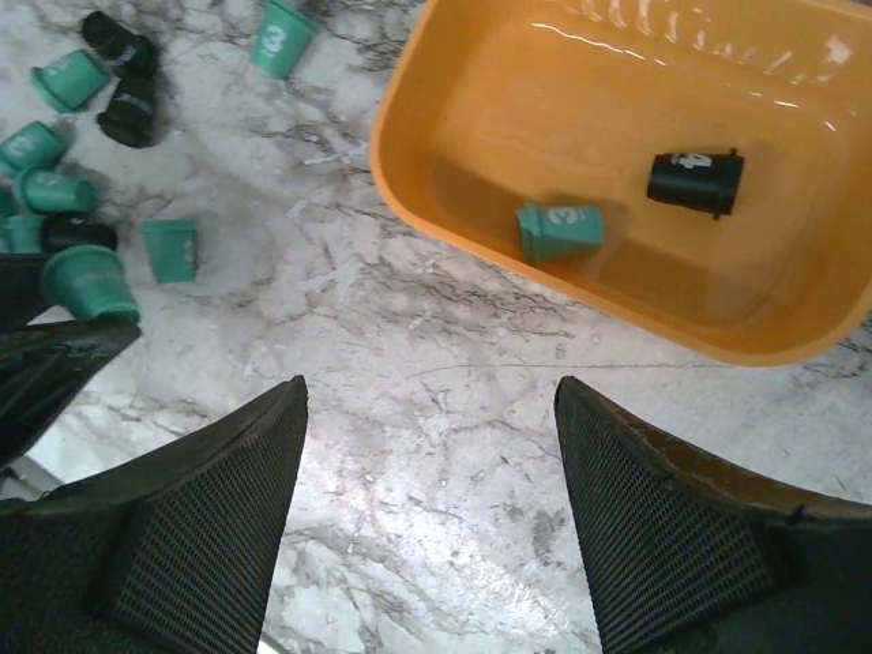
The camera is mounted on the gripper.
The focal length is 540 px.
Along the gripper's pointing direction, how far is the fingertip plane from the storage basket at (395, 164)? Roughly is fine. Something like 18 cm.
pointing line of jaws within 3 cm of the storage basket at (395, 164)
Return a boolean. False
